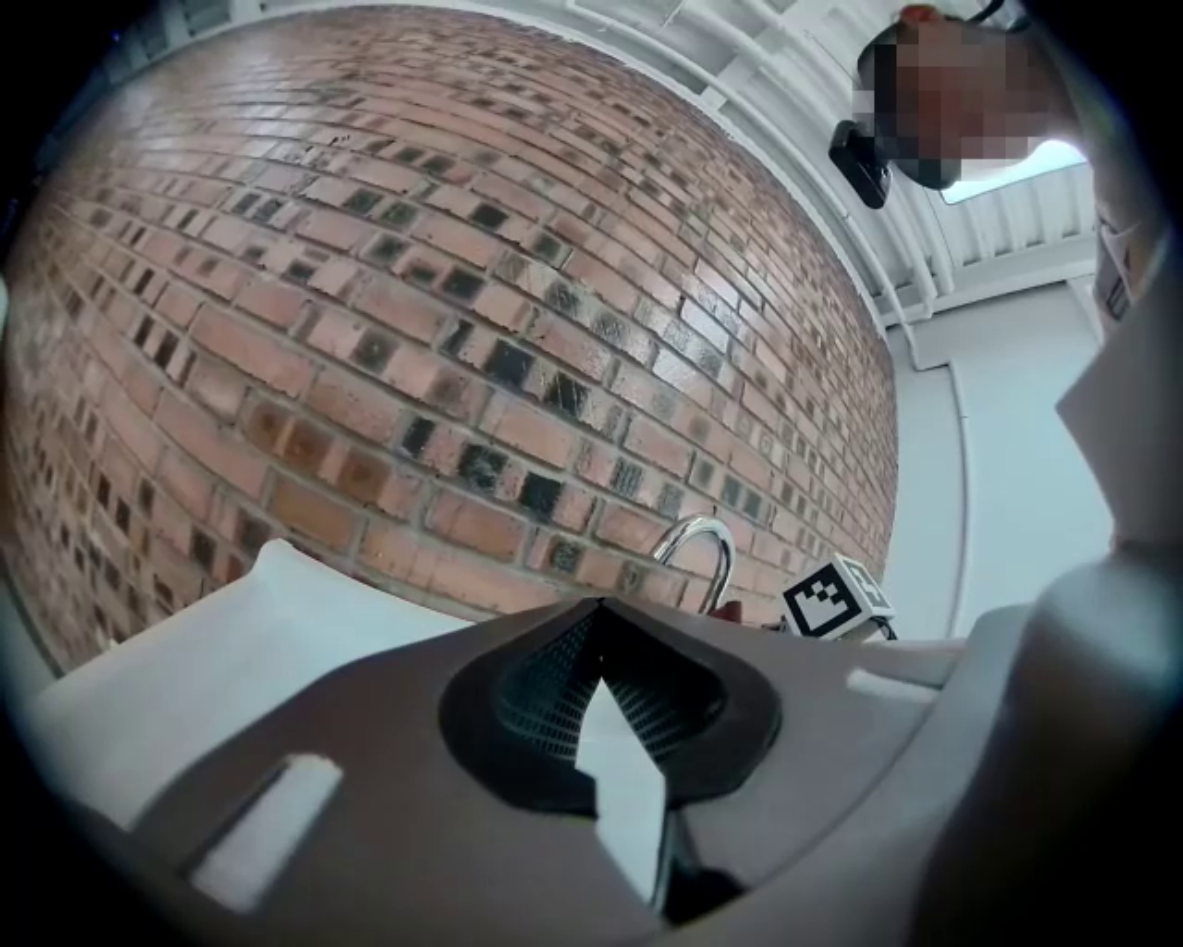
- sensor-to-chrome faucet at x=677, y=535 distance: 28.6 cm
